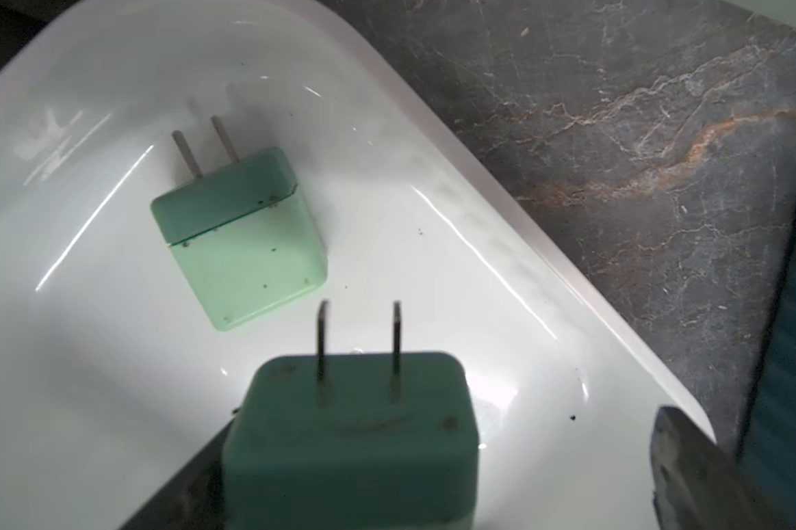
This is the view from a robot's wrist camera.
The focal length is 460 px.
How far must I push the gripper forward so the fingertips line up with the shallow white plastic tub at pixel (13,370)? That'd be 4.8 centimetres.
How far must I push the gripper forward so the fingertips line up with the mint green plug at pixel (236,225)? That'd be 6.4 centimetres.
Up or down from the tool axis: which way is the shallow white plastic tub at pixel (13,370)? Move down.
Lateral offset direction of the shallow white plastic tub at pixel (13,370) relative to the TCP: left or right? Left, judging by the image.
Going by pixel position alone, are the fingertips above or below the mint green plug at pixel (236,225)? The fingertips appear below the mint green plug at pixel (236,225) in the picture.
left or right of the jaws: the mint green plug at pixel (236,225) From what I can see, left.
